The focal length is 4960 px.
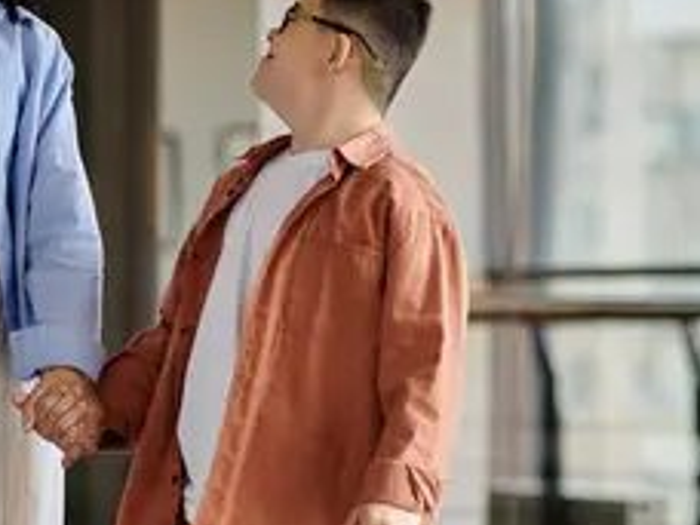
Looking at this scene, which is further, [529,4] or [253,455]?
[529,4]

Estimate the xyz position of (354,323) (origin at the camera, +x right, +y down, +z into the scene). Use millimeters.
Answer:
(5, 68, 5489)

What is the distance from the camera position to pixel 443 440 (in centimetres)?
539

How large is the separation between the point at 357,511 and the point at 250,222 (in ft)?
1.50

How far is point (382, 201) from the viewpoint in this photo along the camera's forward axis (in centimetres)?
548

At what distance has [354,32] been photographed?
564 centimetres

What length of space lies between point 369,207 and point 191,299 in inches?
14.2

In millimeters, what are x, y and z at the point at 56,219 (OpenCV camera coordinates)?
(-343, -50, 5801)

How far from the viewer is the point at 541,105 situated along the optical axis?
35.6ft

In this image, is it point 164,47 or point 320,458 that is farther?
point 164,47

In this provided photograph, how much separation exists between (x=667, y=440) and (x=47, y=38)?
5727 millimetres

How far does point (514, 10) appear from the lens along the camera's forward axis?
1080 centimetres

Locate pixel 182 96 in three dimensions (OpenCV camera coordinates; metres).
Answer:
(-0.37, -0.37, 11.04)

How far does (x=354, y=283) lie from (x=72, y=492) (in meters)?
5.84

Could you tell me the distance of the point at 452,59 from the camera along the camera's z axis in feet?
35.0

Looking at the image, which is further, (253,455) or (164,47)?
(164,47)

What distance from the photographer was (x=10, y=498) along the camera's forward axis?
19.0 feet

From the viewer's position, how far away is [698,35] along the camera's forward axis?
11.5m

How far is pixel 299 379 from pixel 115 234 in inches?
221

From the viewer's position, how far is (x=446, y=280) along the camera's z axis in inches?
215

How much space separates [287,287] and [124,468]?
5.74 meters
